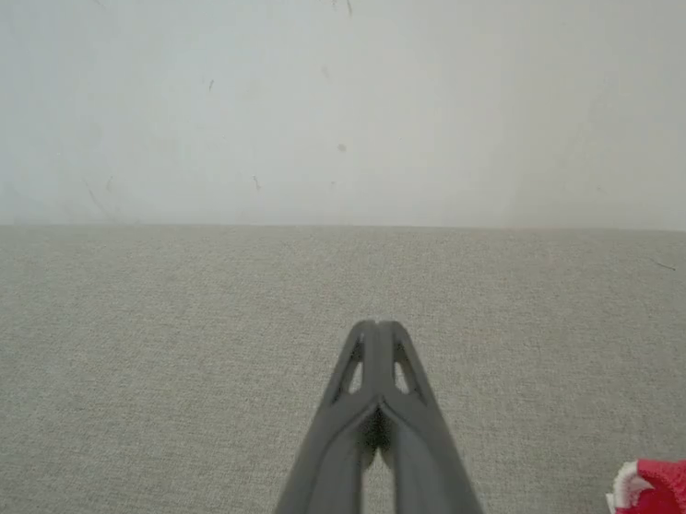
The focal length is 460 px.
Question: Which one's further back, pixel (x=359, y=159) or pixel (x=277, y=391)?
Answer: Pixel (x=359, y=159), it's more distant.

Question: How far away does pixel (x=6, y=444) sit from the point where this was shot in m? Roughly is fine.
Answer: Roughly 0.26 m from the viewpoint.

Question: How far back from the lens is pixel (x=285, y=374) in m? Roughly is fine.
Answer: The depth is 0.29 m.

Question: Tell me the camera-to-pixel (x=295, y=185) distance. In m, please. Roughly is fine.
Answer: It's roughly 0.62 m from the lens.

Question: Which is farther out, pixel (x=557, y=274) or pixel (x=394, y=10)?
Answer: Pixel (x=394, y=10), by depth.

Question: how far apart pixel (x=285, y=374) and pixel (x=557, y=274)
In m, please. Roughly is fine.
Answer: Approximately 0.23 m.

